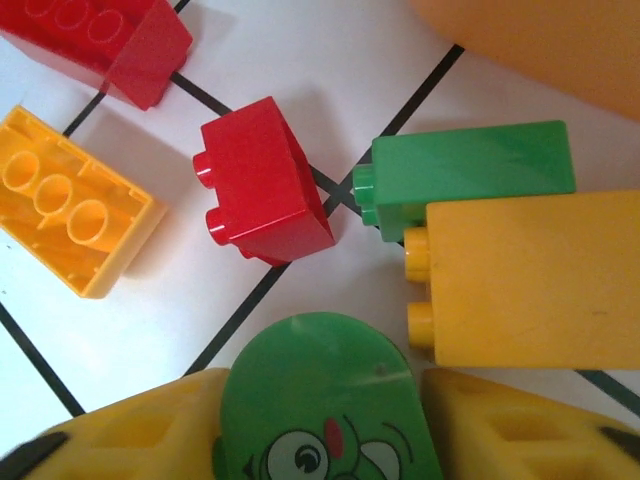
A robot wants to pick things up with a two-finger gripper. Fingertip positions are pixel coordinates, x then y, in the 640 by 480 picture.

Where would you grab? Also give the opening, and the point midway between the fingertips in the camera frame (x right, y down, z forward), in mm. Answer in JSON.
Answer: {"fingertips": [[201, 219], [332, 157]], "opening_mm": 42, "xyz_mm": [-16, -16, 114]}

